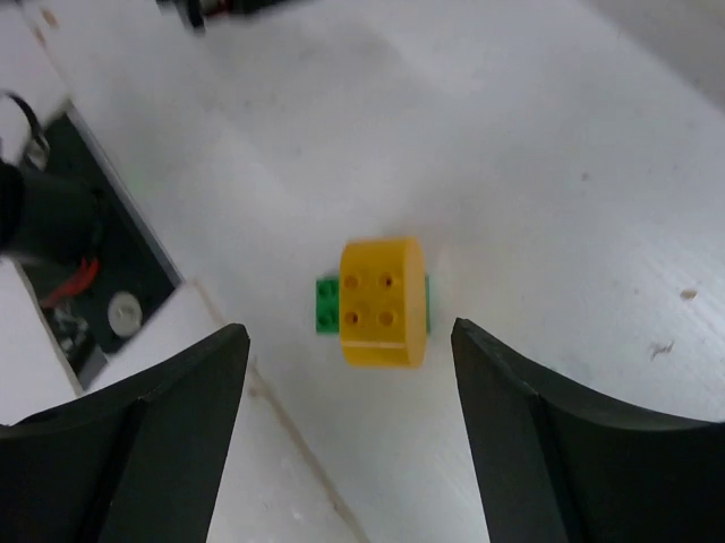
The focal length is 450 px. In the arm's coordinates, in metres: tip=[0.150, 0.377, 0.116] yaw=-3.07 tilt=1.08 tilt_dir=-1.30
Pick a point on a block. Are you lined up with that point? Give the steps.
Block: pixel (383, 317)
Going straight down, the gripper lands at: (393, 336)
Offset right in the image ≈ -0.004 m
Offset up in the image ≈ 0.008 m
Image right, in the arm's axes = (cos(yaw), sin(yaw)) = (cos(-3.07), sin(-3.07)) = (-0.997, -0.072)
Image up, in the arm's axes = (-sin(yaw), cos(yaw)) = (0.072, -0.997)
Move = offset right · image right + offset up · image up = -0.004 · (-0.997, -0.072) + 0.008 · (0.072, -0.997) = (0.005, -0.008) m
Goal = tip + move = (0.150, 0.377) + (0.005, -0.008) = (0.155, 0.369) m
Length of the move = √(0.005² + (-0.008)²) = 0.009 m
Lined up (within 0.02 m)? 0.009 < 0.02, so yes
